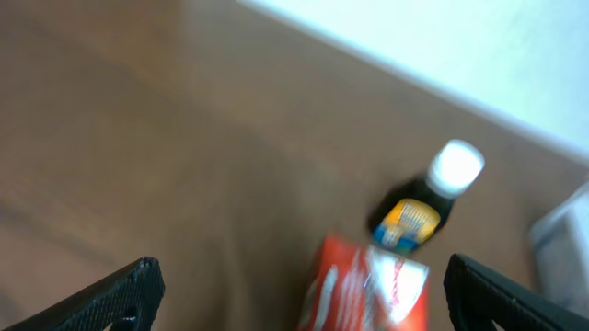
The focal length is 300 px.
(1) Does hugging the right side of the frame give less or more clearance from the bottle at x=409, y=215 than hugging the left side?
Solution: Less
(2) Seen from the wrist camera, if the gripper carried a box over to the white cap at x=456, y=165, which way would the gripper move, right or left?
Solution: Right
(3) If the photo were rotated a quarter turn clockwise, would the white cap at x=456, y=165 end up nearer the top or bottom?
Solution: Bottom
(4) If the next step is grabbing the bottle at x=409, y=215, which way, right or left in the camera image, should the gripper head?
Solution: Right
